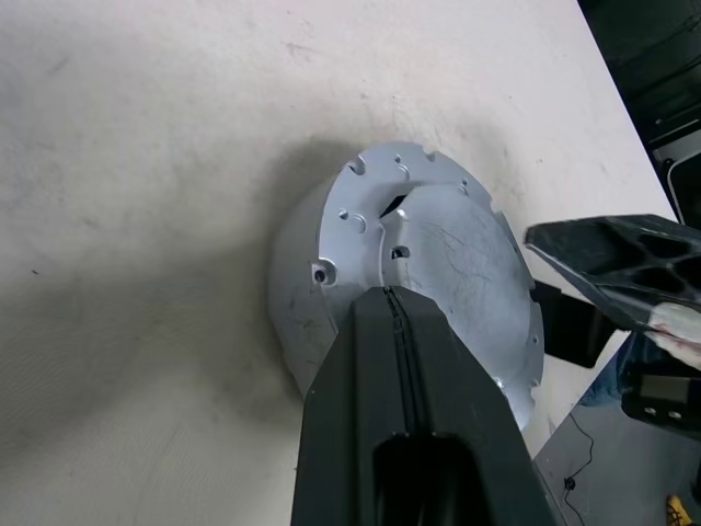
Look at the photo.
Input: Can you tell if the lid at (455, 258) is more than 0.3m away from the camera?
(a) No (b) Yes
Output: (a) No
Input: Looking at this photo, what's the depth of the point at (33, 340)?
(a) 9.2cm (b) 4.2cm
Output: (a) 9.2cm
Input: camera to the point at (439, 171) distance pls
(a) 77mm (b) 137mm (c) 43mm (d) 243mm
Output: (b) 137mm
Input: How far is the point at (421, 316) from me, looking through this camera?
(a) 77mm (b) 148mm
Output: (a) 77mm
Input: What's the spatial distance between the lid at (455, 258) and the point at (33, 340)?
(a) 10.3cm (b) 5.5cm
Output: (a) 10.3cm
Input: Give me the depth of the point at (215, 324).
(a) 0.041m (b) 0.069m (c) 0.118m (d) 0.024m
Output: (c) 0.118m
